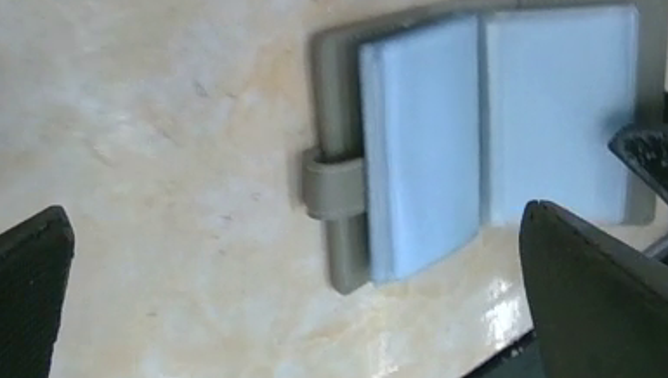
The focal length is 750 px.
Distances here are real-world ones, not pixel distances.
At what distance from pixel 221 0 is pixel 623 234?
315 mm

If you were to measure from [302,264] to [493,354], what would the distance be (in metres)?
0.149

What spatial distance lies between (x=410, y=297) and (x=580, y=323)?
0.217 metres

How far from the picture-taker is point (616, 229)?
44.7 centimetres

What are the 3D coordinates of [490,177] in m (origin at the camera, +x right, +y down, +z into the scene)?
(0.067, -0.006, 0.327)

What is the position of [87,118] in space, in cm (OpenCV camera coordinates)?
(-7.3, -2.1, 21.7)

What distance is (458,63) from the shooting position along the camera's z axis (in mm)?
295

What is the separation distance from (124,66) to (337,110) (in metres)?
0.083

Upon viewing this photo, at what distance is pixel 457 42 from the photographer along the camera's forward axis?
0.958 ft

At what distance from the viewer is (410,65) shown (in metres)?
0.275

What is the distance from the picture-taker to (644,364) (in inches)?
3.91

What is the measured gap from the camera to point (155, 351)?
0.838ft

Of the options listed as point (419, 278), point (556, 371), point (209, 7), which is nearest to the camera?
point (556, 371)

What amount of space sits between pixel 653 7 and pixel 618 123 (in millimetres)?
50

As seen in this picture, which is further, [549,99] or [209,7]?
[549,99]

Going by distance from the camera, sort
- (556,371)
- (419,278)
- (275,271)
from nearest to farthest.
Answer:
(556,371), (275,271), (419,278)

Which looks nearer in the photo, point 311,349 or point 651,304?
point 651,304

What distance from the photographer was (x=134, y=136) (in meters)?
0.228

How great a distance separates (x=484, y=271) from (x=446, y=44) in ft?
0.418

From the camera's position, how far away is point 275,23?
0.822 feet

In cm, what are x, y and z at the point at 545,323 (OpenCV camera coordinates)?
(3.7, 2.3, 13.6)

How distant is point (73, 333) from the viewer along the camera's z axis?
0.233 m

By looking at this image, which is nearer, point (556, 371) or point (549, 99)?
point (556, 371)
